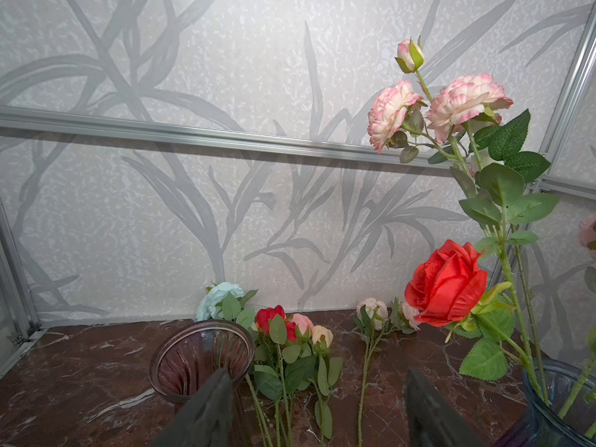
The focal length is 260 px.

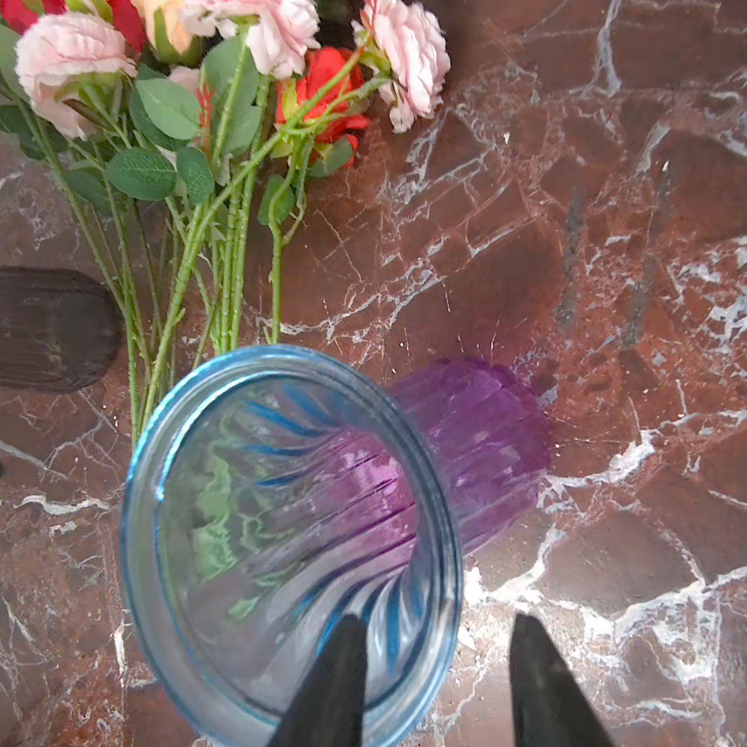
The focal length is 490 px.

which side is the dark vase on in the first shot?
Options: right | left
right
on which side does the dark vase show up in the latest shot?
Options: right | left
left
